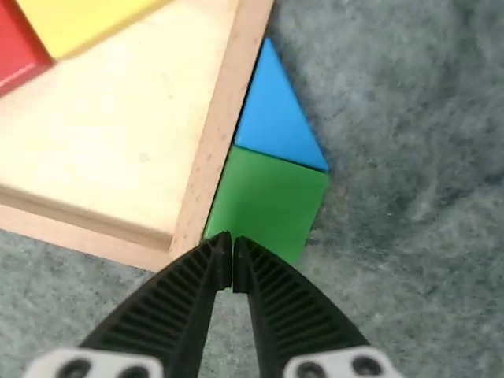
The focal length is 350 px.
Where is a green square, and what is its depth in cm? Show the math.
Position in the image: (268, 201)
Edge pixels: (217, 189), (313, 221)
Apparent size = √((313 − 217)² + (221 − 189)²) = 101 px
Physical size ≈ 3.6 cm
Depth = focal length × physical size ÷ apparent size = 350 × 3.6 ÷ 101 = 12.5 cm
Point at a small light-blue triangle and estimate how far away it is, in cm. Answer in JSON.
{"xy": [276, 110], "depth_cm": 11.6}
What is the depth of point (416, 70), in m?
0.122
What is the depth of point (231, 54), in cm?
11.0
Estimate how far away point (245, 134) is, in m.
0.118
